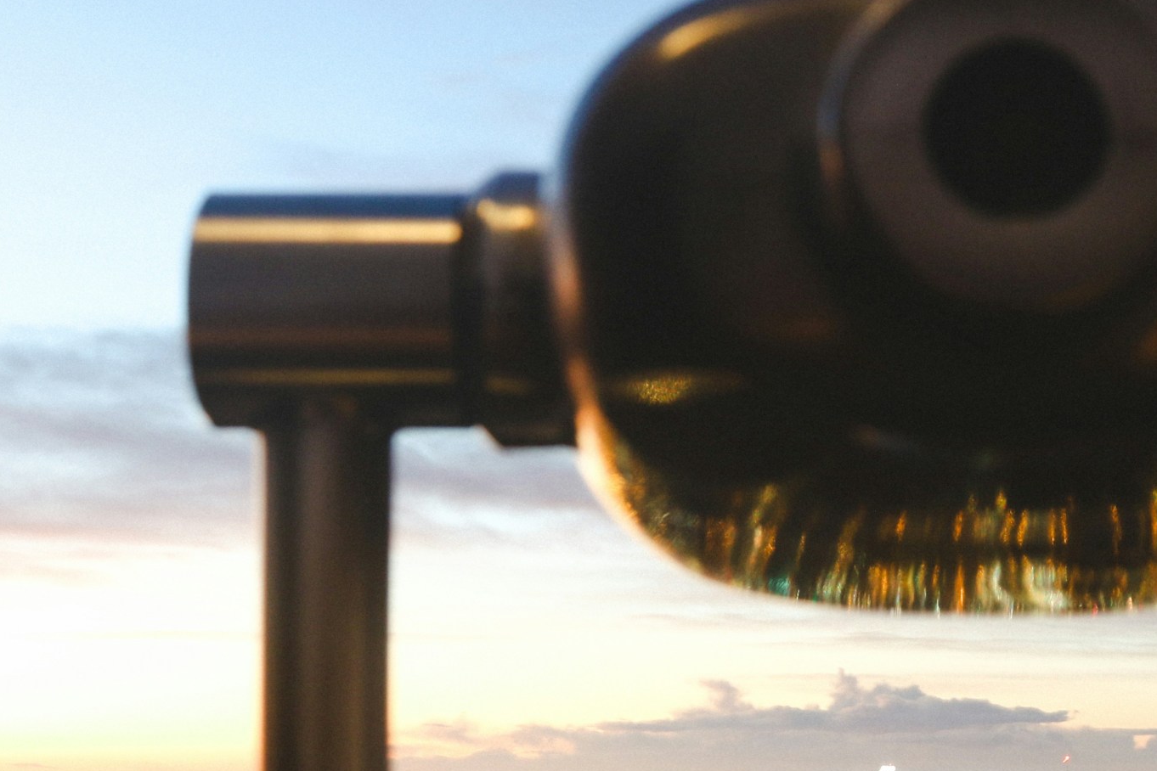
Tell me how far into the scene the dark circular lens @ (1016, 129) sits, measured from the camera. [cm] It's roughly 55.8 centimetres from the lens.
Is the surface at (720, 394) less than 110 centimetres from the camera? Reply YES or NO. YES
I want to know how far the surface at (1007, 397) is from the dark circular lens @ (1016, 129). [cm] Looks like 5.3 centimetres.
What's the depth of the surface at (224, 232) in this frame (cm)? Maybe 69.9 centimetres.
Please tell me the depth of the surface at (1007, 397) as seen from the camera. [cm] It's roughly 57.3 centimetres from the lens.
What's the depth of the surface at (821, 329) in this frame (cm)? The surface at (821, 329) sits about 57.4 centimetres away.
